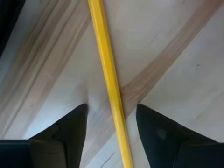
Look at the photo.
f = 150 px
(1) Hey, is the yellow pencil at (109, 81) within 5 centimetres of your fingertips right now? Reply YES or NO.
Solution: YES
